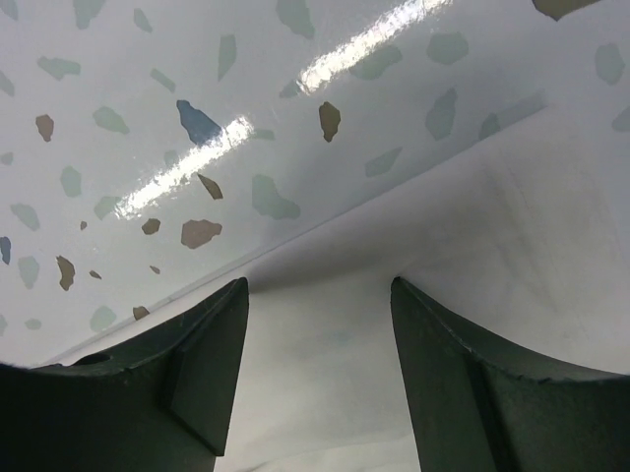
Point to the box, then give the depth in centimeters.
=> I'd need a view that shows the box, and this one doesn't.
